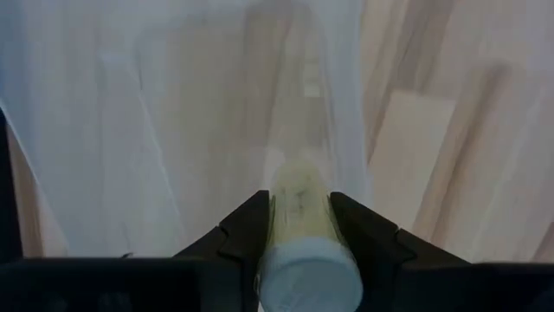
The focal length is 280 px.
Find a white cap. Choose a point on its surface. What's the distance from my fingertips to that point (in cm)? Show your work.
Where the fingertips would meet: at (305, 207), depth: about 11.0 cm
White cap: at (310, 281), depth: about 6.3 cm
Ahead = object depth - fingertip depth = 6.3 - 11.0 = -4.7 cm
Right of the fingertips: about -0.3 cm
Down from the fingertips: about 0.9 cm
Straight-line distance = sqrt(ahead^2 + right^2 + down^2) = sqrt((-4.7)^2 + (-0.3)^2 + 0.9^2) = 4.8 cm
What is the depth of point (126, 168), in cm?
18.3
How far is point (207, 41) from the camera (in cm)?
15.8
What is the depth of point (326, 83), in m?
0.164
